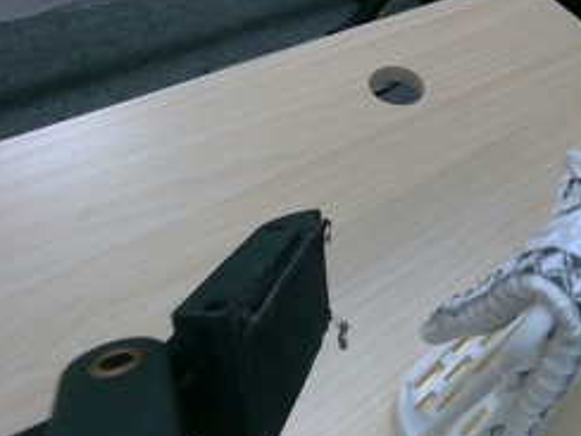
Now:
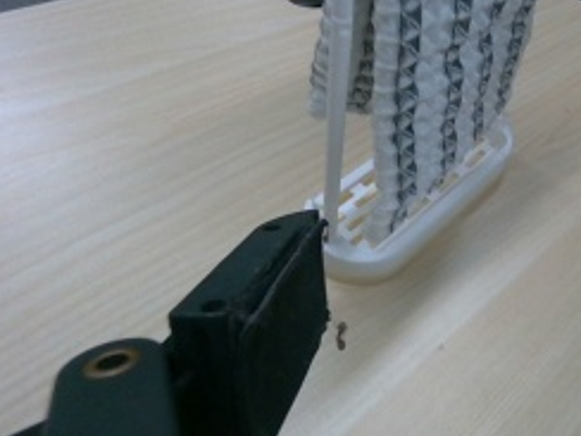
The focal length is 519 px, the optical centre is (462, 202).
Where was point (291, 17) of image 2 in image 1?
[378, 117]
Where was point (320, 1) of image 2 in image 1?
[404, 86]
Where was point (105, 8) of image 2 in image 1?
[195, 104]
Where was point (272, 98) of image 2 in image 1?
[360, 226]
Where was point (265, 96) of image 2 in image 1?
[353, 223]
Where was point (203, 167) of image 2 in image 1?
hidden
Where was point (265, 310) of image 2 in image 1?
on the gripper
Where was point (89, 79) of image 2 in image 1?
[180, 199]
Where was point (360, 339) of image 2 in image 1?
out of view
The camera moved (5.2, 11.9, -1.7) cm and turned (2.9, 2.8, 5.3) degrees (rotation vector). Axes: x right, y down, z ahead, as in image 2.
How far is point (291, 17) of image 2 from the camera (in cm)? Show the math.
Match in image 1: (378, 117)
Lens distortion: small
Without the rotation = (378, 117) rotated by (-2.9, -2.8, -5.3) degrees = (346, 152)
Parallax in y = 152 - 17 = 135 px
Pixels from centre = 152 - 202 = -50 px
Depth = (focal length * move down - pixels from centre * move ahead) / parallax = (519 * 11.9 - (-50) * (-1.7)) / 135 = (6176.1 - 85) / 135 = 6091.1 / 135 = 45.1 cm
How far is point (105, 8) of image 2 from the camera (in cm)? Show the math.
Match in image 1: (195, 104)
Lens distortion: small
Without the rotation = (195, 104) rotated by (-2.9, -2.8, -5.3) degrees = (157, 155)
Parallax in y = 155 - 8 = 147 px
Pixels from centre = 155 - 202 = -47 px
Depth = (focal length * move down - pixels from centre * move ahead) / parallax = (519 * 11.9 - (-47) * (-1.7)) / 147 = (6176.1 - 79.9) / 147 = 6096.2 / 147 = 41.5 cm
